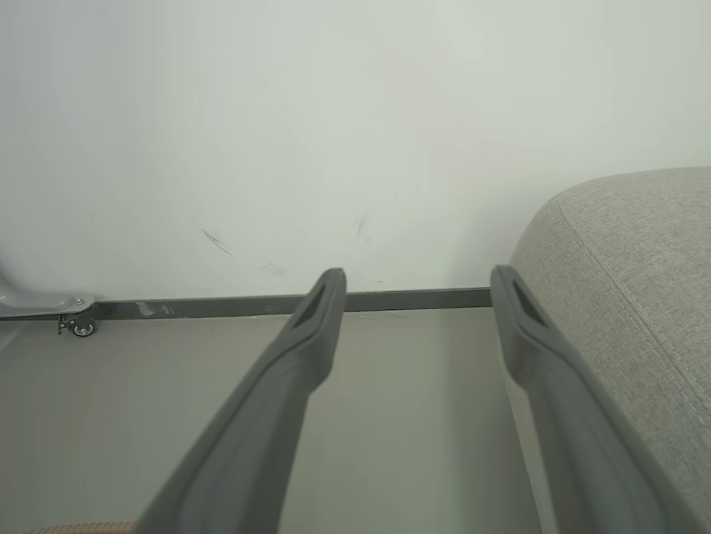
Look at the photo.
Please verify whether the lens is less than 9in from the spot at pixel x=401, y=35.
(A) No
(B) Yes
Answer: (A) No
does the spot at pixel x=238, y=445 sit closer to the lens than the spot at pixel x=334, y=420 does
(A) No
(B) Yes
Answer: (B) Yes
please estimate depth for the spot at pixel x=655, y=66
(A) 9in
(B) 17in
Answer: (B) 17in
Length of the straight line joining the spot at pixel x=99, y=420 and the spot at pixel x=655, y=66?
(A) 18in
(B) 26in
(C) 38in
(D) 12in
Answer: (C) 38in
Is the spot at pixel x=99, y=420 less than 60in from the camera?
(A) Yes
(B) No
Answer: (A) Yes
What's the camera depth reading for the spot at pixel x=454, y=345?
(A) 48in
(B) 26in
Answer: (B) 26in
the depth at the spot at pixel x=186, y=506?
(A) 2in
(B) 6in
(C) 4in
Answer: (A) 2in
